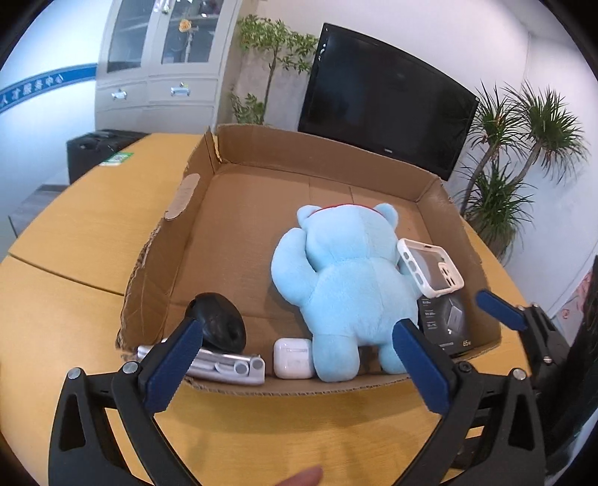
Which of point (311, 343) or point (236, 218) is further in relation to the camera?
point (236, 218)

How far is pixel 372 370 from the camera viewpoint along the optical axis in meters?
0.216

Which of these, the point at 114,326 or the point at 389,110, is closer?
the point at 114,326

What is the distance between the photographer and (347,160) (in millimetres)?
376

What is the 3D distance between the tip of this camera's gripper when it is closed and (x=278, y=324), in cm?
11.5

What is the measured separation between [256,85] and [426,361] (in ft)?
4.874

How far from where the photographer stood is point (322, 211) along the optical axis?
0.833ft

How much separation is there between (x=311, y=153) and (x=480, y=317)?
0.387 m

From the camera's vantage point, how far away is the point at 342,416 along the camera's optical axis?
183mm

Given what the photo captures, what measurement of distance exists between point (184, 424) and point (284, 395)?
4.33 inches

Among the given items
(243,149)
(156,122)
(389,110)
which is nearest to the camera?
(243,149)

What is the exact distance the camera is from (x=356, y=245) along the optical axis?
8.54 inches

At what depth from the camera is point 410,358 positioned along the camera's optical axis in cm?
8.6

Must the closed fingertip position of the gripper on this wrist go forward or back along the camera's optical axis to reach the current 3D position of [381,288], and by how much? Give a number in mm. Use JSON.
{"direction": "forward", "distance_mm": 59}

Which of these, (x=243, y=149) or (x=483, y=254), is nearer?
(x=243, y=149)

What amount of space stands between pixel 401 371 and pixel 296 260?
6.19 inches

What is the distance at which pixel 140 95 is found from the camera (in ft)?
2.487

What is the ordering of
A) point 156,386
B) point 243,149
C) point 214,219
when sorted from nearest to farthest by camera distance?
point 156,386
point 214,219
point 243,149

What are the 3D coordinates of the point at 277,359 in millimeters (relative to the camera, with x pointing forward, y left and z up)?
(199, 17, -104)

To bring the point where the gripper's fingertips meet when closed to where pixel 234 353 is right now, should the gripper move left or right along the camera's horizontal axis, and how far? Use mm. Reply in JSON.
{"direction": "left", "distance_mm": 49}

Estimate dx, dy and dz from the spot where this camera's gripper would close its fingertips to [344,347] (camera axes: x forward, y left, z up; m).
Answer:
(0.050, -0.043, -0.051)

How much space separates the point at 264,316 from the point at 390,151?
4.263 ft

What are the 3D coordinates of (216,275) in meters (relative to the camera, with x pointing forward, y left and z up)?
(0.250, 0.089, -0.031)

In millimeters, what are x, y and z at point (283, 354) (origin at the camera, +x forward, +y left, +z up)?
(199, 11, -100)

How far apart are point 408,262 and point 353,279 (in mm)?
65

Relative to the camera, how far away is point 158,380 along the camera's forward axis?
2.50 inches

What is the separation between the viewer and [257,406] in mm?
178
